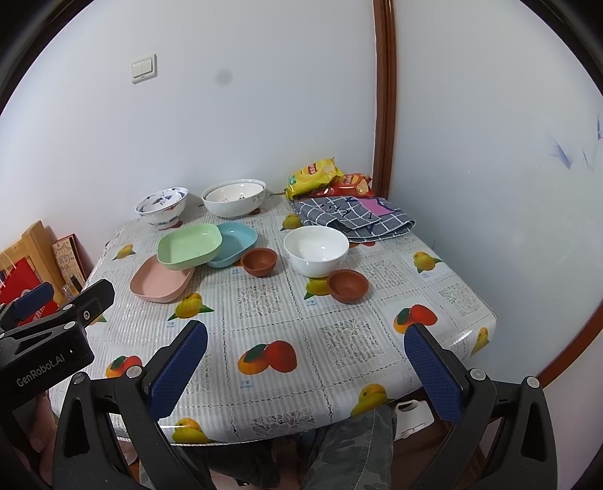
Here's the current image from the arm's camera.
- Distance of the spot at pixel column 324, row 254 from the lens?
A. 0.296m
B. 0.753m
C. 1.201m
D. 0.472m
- D.
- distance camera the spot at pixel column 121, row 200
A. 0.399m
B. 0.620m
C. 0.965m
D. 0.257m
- B.
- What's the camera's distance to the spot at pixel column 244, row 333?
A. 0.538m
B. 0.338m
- B.
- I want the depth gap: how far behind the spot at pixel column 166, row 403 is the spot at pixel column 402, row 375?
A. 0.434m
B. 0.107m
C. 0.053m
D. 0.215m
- D.
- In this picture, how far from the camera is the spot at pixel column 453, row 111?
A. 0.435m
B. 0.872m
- A.
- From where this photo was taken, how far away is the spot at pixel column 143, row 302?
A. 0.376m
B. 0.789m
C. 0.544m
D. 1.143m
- A.
